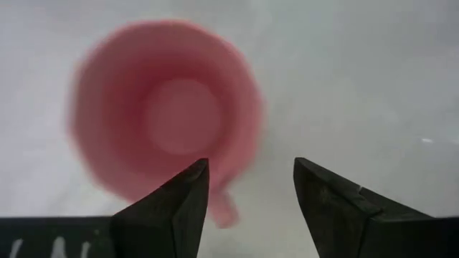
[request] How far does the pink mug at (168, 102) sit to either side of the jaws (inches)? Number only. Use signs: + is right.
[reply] -2.5
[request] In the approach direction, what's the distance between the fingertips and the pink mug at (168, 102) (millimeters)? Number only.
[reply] 97
